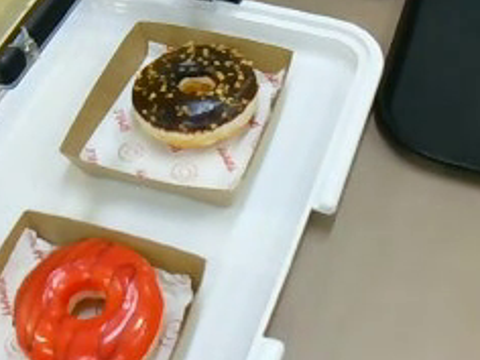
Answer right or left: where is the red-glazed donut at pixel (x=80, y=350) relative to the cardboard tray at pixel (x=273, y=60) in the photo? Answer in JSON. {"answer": "left"}
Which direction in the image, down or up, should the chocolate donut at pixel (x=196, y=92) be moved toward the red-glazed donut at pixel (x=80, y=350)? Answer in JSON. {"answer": "down"}
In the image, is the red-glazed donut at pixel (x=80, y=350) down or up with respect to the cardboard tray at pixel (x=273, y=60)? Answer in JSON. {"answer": "down"}
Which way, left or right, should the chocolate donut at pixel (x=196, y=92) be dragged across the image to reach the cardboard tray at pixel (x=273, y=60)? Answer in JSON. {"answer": "right"}
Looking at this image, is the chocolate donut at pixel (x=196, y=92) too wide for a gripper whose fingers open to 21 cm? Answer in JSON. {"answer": false}
